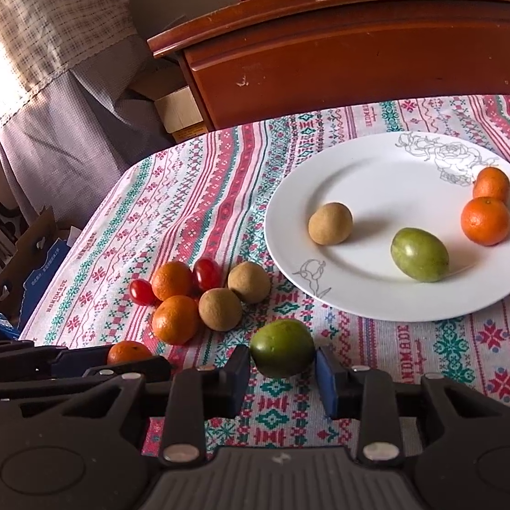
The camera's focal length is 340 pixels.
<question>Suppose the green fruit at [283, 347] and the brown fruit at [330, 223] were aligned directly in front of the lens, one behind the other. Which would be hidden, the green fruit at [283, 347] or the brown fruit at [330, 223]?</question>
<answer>the brown fruit</answer>
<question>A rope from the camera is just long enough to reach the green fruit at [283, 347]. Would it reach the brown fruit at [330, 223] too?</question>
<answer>no</answer>
